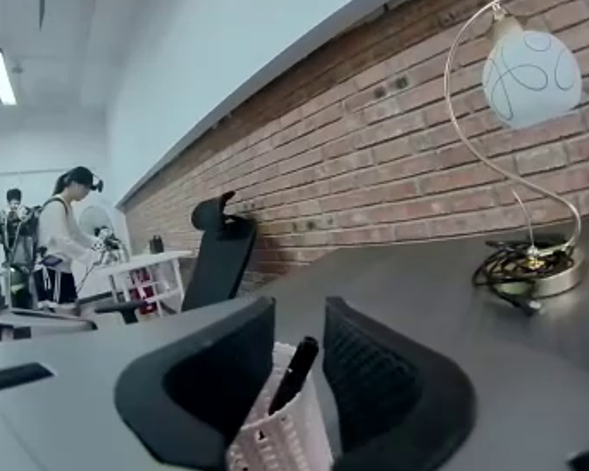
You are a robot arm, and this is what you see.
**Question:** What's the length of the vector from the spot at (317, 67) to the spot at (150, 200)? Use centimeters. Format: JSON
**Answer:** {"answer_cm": 233.1}

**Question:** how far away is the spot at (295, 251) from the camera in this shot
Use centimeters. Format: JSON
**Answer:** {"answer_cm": 107.4}

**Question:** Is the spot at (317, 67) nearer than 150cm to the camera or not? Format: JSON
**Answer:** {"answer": true}

